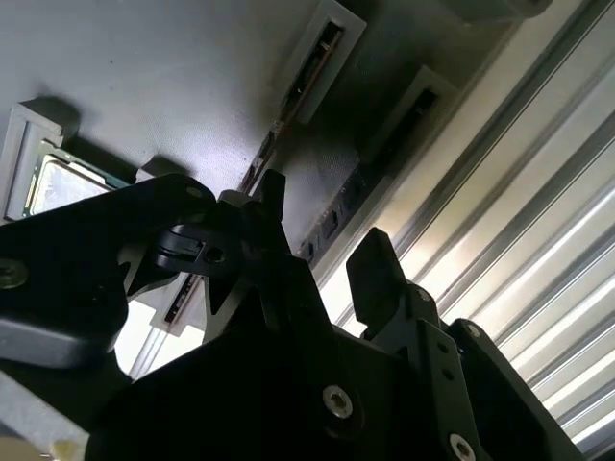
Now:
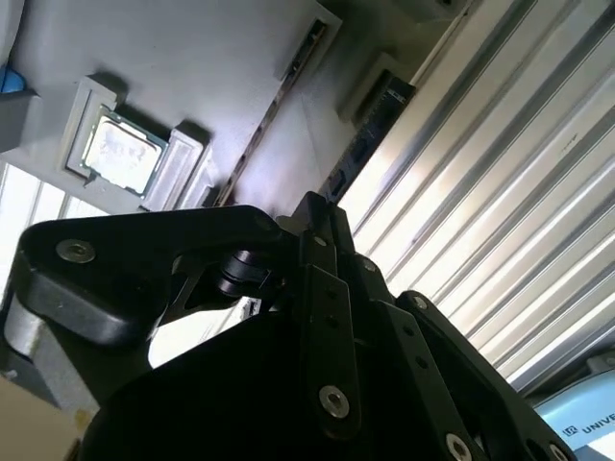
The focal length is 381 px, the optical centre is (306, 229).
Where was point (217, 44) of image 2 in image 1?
[194, 58]
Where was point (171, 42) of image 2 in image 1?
[132, 56]
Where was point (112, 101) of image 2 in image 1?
[57, 135]
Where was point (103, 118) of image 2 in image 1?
[47, 157]
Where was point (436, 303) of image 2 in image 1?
hidden
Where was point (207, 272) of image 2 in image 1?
on the gripper
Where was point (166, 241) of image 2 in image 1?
on the gripper
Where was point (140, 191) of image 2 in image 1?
hidden
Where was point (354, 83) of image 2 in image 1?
[379, 106]
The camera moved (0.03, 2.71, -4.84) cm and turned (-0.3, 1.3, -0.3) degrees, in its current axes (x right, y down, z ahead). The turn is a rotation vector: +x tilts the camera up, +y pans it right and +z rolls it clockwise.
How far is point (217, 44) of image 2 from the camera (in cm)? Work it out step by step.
Same point in image 1: (194, 58)
Lens distortion: small
Without the rotation = (194, 58) rotated by (0.3, -1.3, 0.3) degrees = (185, 54)
Shift in x = 185 − 217 = -32 px
Pixels from centre = 185 − 306 = -121 px
Depth = (focal length × move right − pixels from centre × move ahead) ÷ shift = (381 × 0.03 − (-121) × (-4.84)) ÷ (-32) = (11.43 − 585.64) ÷ (-32) = -574.21 ÷ (-32) = 17.9 cm
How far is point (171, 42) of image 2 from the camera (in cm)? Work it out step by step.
Same point in image 1: (132, 56)
Lens distortion: small
Without the rotation = (132, 56) rotated by (0.3, -1.3, 0.3) degrees = (122, 51)
Shift in x = 122 − 171 = -49 px
Pixels from centre = 122 − 306 = -184 px
Depth = (focal length × move right − pixels from centre × move ahead) ÷ shift = (381 × 0.03 − (-184) × (-4.84)) ÷ (-49) = (11.43 − 890.56) ÷ (-49) = -879.13 ÷ (-49) = 17.9 cm
